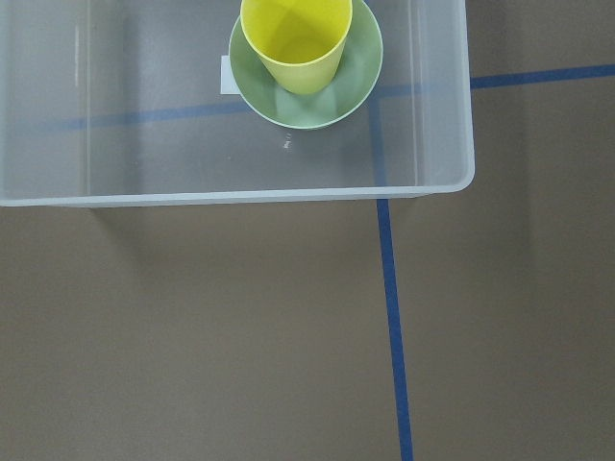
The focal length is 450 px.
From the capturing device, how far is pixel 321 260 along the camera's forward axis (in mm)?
384

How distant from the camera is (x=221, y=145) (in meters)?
0.393

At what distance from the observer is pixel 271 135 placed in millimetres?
392

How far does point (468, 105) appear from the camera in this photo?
288mm

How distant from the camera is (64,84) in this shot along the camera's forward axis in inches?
14.87

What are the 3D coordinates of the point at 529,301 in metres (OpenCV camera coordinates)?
(0.186, 0.057, 0.375)

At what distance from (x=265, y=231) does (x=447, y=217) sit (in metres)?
0.156

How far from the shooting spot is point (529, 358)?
0.372 m

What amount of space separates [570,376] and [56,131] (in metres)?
0.471

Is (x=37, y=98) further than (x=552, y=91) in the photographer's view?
No

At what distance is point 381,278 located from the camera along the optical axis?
381 mm

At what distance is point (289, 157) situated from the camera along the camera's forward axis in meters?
0.390

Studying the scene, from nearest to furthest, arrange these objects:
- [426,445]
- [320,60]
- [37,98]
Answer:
[320,60] → [37,98] → [426,445]

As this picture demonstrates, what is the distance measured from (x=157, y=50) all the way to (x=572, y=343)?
17.27 inches

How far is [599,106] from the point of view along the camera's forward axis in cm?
37.9

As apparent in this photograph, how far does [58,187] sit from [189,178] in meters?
0.106

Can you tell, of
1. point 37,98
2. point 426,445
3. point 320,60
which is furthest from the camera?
point 426,445

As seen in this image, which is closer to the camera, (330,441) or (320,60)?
(320,60)

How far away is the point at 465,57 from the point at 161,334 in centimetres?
32.1

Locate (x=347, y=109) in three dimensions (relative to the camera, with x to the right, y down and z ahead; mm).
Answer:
(34, -106, 382)

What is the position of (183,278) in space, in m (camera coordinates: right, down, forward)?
(-0.109, 0.039, 0.389)

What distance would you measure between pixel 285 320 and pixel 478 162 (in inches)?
8.37
